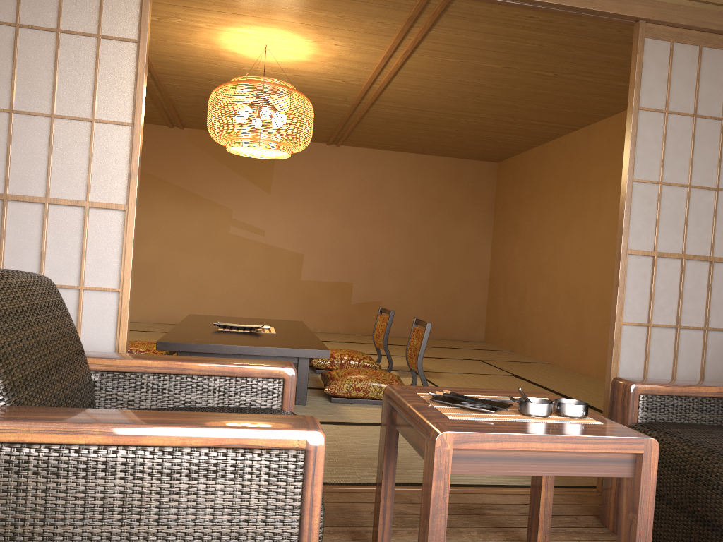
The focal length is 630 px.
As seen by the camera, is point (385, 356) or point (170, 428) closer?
point (170, 428)

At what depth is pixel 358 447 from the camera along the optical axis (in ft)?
9.80

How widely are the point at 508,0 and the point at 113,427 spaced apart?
2177 millimetres

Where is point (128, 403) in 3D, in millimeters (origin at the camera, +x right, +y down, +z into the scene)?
(-683, 351, 1833)

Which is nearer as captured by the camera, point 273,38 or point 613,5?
point 613,5

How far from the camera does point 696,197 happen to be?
3.68m

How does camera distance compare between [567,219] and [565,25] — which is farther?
[567,219]

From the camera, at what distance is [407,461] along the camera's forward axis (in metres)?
2.81

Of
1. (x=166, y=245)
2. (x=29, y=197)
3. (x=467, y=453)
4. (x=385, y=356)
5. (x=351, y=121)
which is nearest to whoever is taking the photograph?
(x=467, y=453)

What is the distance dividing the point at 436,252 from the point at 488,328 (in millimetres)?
1268

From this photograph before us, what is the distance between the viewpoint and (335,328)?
8.35 meters

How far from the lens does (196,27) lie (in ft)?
14.7

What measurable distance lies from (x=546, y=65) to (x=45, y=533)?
15.1ft

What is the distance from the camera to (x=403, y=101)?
6.01 m

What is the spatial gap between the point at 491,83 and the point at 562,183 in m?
2.00

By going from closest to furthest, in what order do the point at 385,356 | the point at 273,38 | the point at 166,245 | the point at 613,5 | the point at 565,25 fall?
the point at 613,5, the point at 565,25, the point at 273,38, the point at 385,356, the point at 166,245

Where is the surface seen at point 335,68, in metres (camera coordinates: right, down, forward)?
(-0.22, -1.78, 5.16)

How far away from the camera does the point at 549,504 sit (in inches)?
75.3

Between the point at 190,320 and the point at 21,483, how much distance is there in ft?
12.8

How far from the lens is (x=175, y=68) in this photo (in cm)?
551

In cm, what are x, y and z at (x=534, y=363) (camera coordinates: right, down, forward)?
(185, 86, 670)

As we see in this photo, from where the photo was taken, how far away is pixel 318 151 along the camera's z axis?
824 centimetres

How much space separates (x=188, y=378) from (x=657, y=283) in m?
2.53
